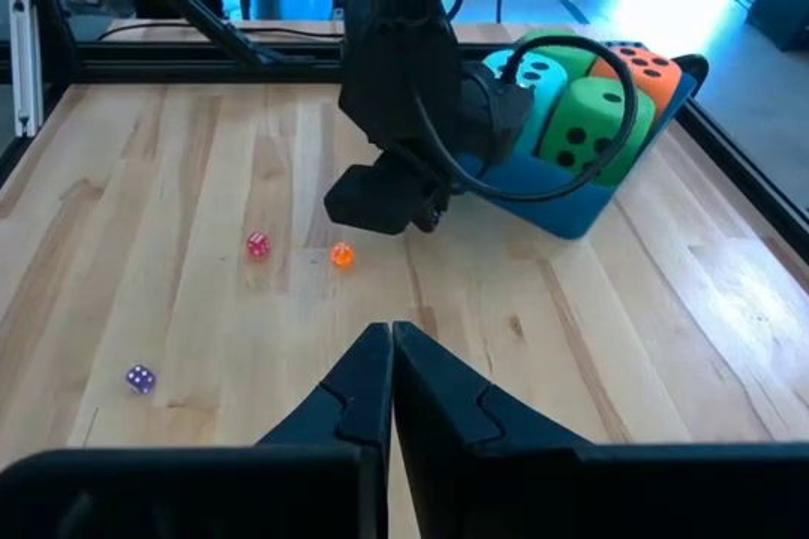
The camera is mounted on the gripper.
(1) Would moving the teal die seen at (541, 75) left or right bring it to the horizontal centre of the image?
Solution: Left
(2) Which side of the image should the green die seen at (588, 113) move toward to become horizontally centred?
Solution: Left
